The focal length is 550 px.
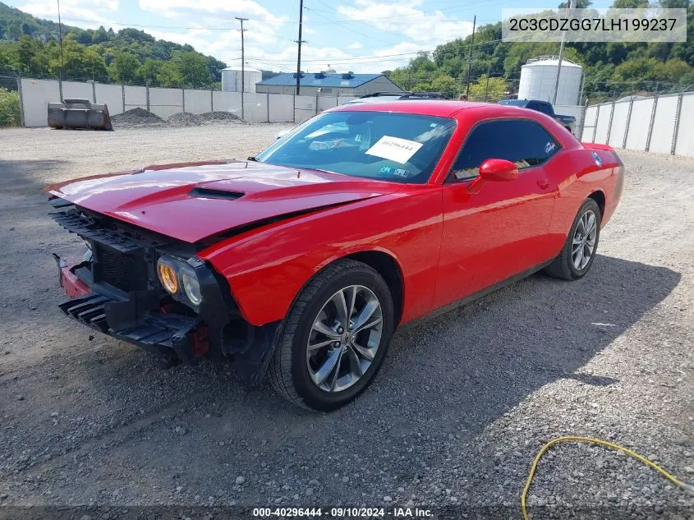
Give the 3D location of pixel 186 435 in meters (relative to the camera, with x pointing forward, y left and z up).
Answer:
(2.77, 0.80, -0.88)

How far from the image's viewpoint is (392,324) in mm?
3250

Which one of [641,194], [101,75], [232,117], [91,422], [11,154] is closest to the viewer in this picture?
[91,422]

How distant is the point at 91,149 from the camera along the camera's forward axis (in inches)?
614

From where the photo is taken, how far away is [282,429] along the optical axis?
2863 millimetres

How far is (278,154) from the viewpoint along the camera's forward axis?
168 inches

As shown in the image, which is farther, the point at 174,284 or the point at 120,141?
the point at 120,141

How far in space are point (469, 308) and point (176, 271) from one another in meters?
2.74

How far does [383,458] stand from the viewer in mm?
2660

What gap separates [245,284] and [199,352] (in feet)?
1.44

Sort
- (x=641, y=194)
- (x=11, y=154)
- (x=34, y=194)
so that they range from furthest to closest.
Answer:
(x=11, y=154) > (x=641, y=194) > (x=34, y=194)

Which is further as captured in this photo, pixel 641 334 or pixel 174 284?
pixel 641 334

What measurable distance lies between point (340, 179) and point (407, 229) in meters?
0.56

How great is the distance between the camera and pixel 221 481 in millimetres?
2467

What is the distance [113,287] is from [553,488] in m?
2.44

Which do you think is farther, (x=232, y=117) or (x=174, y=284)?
(x=232, y=117)

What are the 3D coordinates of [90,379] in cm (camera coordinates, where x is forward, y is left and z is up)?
(322, 149, -70)

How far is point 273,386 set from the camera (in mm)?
2873

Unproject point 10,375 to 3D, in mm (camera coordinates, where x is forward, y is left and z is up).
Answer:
(3244, 1977, -675)

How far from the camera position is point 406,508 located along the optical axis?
2359 millimetres

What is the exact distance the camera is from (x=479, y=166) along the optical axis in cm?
378

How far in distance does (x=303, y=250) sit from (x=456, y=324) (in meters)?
1.98

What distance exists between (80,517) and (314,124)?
10.6 feet
